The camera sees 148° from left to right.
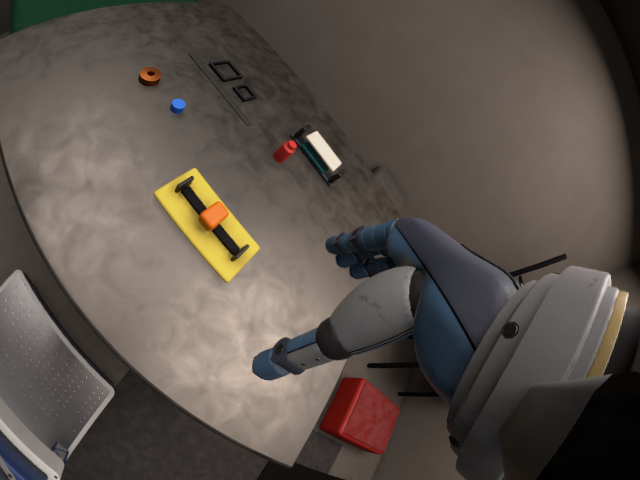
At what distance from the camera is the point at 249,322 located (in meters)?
0.441

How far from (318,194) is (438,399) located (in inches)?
81.21

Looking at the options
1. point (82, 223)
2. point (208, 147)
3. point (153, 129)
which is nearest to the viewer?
point (82, 223)

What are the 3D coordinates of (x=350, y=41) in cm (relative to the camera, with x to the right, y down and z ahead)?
(19.9, -129.6, 124.9)

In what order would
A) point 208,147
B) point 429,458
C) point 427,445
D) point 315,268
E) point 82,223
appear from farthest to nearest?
point 427,445
point 429,458
point 315,268
point 208,147
point 82,223

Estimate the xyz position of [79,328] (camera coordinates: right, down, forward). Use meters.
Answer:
(-0.999, 0.368, 0.635)

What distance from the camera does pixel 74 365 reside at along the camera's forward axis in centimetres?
47.6

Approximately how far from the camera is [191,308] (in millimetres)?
373

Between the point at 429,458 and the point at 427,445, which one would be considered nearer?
the point at 429,458

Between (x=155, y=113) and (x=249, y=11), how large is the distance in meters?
1.761

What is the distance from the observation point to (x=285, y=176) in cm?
63.4

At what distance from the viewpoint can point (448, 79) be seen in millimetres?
1153

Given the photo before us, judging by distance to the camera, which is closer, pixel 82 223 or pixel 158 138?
pixel 82 223

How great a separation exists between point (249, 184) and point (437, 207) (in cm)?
156.8

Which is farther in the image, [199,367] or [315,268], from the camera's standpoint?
[315,268]

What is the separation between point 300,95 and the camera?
2.706ft

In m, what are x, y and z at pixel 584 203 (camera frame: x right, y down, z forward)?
(1.930, -0.266, 1.050)

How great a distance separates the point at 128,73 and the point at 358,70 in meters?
1.419

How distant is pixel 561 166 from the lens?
104.8 centimetres

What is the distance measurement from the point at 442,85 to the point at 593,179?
51.29 inches

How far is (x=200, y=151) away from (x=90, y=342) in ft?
3.109

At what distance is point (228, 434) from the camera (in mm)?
325

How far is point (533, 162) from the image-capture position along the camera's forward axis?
3.798 ft
